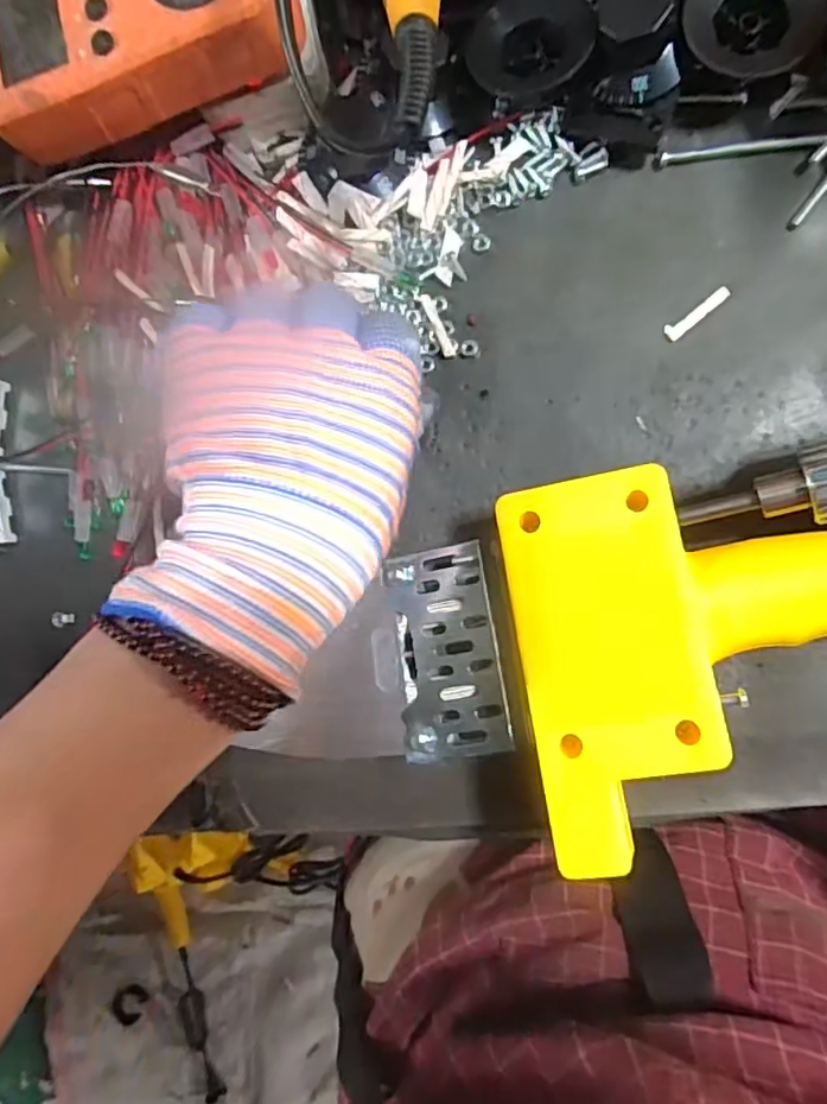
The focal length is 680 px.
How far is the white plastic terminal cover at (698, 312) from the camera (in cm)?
27.1
